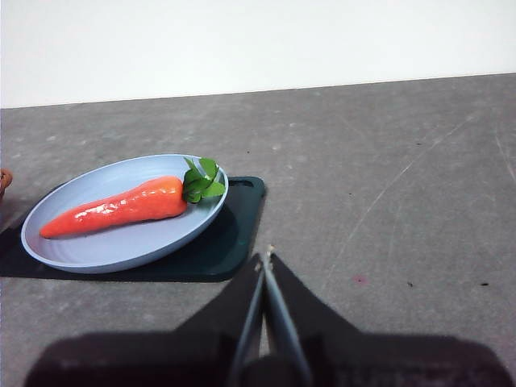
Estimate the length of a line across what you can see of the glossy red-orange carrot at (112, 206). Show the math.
Real size ≈ 12.0 cm
Endpoints: (56, 217), (181, 194)
Size in pixels = √((181 - 56)² + (217 - 194)²) = 127 px
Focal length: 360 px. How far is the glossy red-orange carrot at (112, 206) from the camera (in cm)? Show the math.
Distance = focal length · real size / size in pixels = 360 · 12.0 / 127 = 34.0 cm
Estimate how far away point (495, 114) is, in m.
0.52
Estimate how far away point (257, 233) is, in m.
0.35
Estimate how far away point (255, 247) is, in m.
0.33
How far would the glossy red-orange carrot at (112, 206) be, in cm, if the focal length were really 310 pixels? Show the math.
Distance = focal length · real size / size in pixels = 310 · 12.0 / 127 = 29.3 cm
